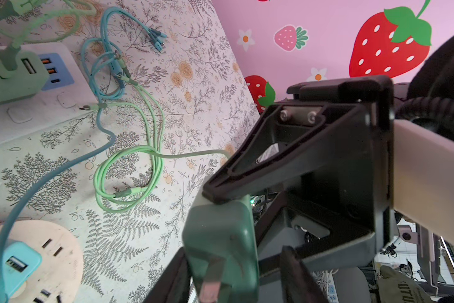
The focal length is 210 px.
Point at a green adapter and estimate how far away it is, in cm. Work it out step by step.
Position in the image: (220, 245)
Endpoints: (186, 254), (256, 246)
Span in the image = √((256 − 186)² + (254 − 246)²) = 70 px
True span ≈ 2.7 cm
Depth = focal length × true span / span in the image = 210 × 2.7 / 70 = 8.1 cm
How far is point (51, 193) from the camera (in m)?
0.231
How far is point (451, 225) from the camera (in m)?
0.091
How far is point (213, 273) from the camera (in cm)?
7.8
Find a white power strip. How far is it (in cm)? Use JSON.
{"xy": [44, 108], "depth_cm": 21.7}
